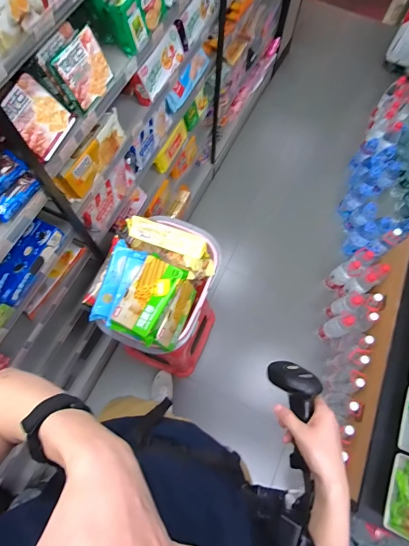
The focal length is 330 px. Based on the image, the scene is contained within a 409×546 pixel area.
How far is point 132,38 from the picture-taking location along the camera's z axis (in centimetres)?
76.2

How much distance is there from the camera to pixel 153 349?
0.93m

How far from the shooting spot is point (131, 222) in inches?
36.96

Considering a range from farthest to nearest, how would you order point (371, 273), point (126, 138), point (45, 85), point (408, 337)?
point (371, 273)
point (408, 337)
point (126, 138)
point (45, 85)

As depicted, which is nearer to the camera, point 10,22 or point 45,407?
point 45,407

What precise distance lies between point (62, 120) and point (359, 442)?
4.693 ft

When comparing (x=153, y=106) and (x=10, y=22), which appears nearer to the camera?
(x=10, y=22)

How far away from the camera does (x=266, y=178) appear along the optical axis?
2315 millimetres

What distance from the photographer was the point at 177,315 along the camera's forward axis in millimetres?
916

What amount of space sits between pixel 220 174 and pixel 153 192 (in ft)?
2.74

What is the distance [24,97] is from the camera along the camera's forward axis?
0.63m

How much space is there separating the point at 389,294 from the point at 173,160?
109.8 centimetres

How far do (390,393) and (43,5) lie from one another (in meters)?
1.45

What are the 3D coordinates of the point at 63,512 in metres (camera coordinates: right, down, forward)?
(-0.104, 0.177, 0.242)

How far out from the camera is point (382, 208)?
77.70 inches

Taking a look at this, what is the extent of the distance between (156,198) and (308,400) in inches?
39.99

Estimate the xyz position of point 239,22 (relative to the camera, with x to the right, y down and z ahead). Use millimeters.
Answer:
(143, -1034, 1333)

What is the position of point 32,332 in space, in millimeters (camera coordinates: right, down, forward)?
(-478, 166, 907)

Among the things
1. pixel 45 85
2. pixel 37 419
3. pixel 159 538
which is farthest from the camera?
pixel 45 85

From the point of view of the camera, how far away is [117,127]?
86.8cm

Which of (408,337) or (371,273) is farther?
(371,273)

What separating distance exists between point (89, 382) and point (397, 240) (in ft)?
5.32

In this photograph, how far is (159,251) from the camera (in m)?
0.96
